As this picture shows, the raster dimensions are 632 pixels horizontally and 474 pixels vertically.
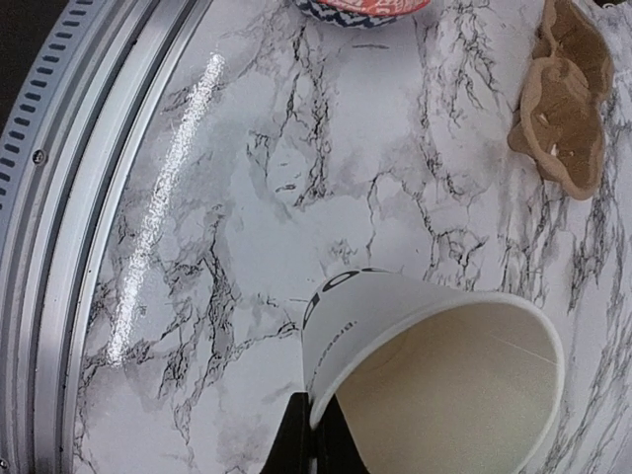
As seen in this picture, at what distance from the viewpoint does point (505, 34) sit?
24.3 cm

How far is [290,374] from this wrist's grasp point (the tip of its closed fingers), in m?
0.12

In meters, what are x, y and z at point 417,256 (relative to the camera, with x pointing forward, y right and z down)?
(0.225, 0.075, 0.015)

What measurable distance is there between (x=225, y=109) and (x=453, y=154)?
0.537 feet

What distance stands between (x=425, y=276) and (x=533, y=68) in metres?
0.18

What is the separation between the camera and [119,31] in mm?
194

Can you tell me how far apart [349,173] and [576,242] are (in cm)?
23.5

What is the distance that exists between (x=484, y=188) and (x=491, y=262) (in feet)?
0.19

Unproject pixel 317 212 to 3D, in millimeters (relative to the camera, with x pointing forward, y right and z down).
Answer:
(214, 6, -14)

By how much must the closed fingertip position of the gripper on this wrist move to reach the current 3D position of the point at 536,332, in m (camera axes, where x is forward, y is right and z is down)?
(-0.007, 0.070, -0.022)

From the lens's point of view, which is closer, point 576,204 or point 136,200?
point 136,200

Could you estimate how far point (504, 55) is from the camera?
0.794 feet

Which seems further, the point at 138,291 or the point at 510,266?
the point at 510,266

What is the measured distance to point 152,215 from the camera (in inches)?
7.80

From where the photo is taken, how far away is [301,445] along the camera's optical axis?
0.07 meters

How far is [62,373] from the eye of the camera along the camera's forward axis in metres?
0.19

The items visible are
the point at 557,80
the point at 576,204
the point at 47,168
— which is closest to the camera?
the point at 47,168

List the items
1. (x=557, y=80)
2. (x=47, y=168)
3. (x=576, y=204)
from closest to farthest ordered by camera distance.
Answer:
(x=47, y=168)
(x=557, y=80)
(x=576, y=204)

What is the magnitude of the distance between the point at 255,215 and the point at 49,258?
0.491ft

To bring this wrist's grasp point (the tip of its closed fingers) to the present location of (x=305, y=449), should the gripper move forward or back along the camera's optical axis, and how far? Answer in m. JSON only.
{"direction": "back", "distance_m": 0.026}

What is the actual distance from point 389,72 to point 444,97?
0.05 meters

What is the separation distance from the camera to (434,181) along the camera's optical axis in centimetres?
22.8

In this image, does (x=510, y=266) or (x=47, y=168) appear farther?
(x=510, y=266)

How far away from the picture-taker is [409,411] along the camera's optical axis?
12.9 centimetres

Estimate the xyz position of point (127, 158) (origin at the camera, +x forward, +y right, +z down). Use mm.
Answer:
(196, -117, -49)

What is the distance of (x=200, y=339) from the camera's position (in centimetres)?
20.2

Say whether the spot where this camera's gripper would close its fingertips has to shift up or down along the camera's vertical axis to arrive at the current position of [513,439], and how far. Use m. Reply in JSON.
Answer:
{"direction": "down", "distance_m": 0.021}
